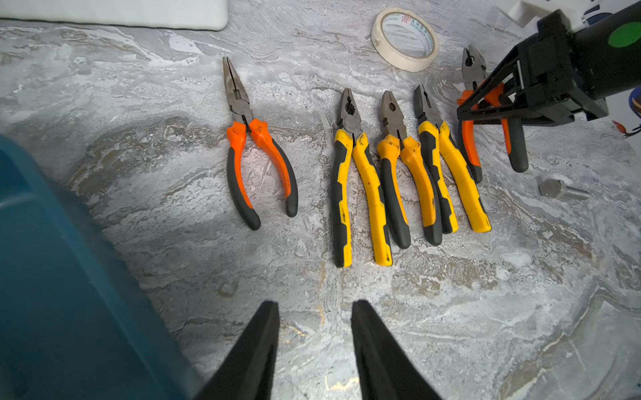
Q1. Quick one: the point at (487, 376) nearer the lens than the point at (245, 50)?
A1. yes

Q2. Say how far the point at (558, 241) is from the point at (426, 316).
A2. about 201 millimeters

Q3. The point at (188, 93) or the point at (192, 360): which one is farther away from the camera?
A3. the point at (188, 93)

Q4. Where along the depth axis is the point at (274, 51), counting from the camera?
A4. about 261 millimeters

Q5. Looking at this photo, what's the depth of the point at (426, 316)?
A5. about 198 millimeters

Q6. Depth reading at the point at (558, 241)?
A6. about 261 millimeters

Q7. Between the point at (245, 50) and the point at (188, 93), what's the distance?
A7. about 81 millimeters

